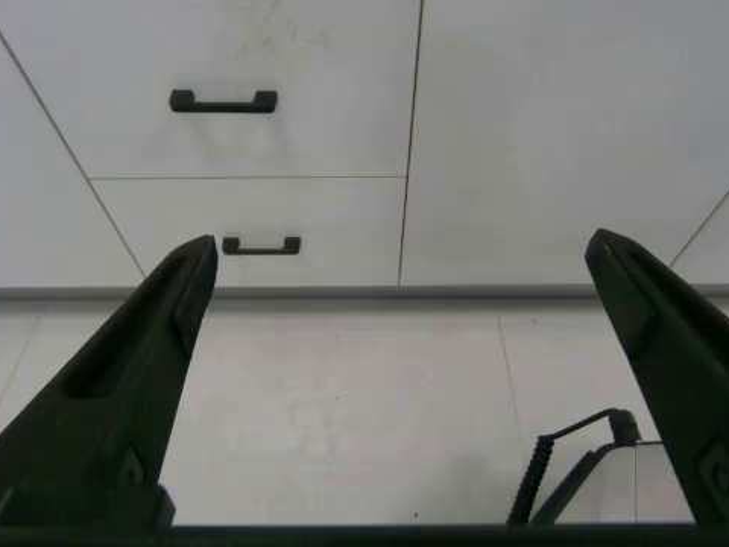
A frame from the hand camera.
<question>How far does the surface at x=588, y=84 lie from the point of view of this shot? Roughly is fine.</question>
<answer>Roughly 47 centimeters</answer>
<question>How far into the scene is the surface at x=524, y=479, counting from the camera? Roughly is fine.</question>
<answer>Roughly 60 centimeters</answer>
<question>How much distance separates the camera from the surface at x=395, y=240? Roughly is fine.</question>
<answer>Roughly 65 centimeters</answer>
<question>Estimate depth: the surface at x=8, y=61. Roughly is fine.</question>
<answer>Roughly 46 centimeters</answer>
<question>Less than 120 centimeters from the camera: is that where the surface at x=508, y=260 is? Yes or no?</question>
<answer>Yes</answer>
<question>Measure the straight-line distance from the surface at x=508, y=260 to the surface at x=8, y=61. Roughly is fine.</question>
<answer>Roughly 60 centimeters</answer>
